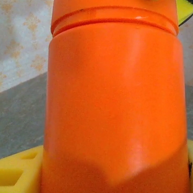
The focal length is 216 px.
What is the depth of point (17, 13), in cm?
56.4
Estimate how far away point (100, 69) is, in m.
0.060
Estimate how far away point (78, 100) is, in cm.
6.1
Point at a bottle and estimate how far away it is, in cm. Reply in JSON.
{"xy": [115, 106], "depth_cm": 5.9}
